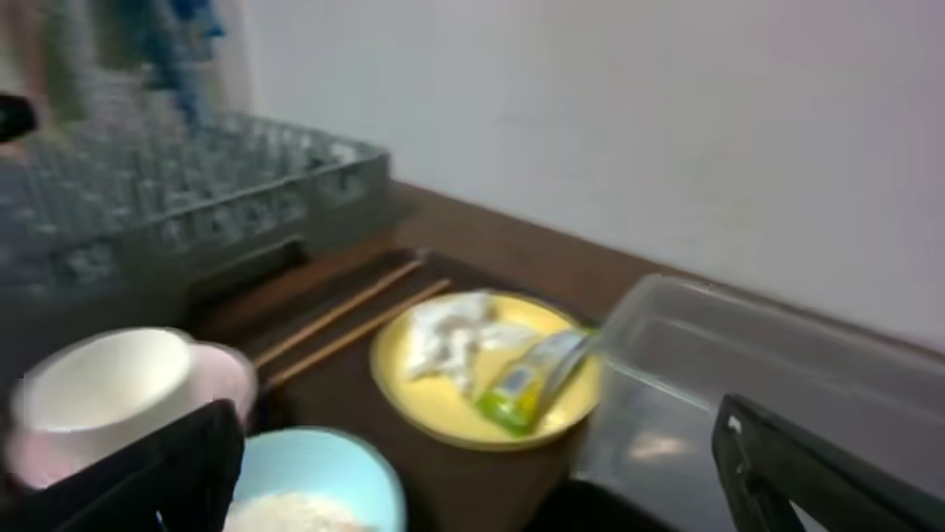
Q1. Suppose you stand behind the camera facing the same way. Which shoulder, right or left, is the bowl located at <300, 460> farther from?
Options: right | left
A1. right

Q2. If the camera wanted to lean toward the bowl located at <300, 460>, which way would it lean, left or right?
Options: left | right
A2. left

